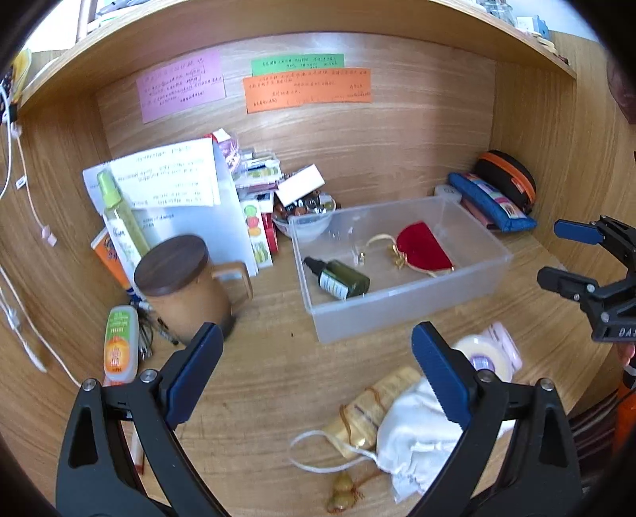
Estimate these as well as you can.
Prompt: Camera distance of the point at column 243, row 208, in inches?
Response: Estimated at 12.2 inches.

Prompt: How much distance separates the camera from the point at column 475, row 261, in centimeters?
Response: Its depth is about 30.6 centimeters.

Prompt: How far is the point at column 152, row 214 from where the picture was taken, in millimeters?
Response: I'd say 268 millimeters.

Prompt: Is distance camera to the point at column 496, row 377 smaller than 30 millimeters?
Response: no

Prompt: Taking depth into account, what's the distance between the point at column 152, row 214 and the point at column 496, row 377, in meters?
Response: Close to 0.365 meters.

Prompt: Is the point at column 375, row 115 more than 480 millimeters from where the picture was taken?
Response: no

